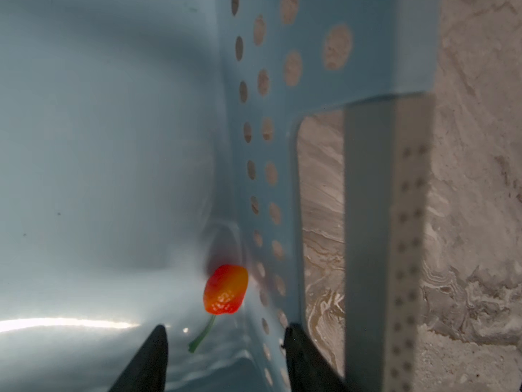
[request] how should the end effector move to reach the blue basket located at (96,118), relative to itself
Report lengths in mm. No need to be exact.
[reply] 56 mm left, 72 mm up, 40 mm forward
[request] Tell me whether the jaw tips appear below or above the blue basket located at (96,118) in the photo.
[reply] below
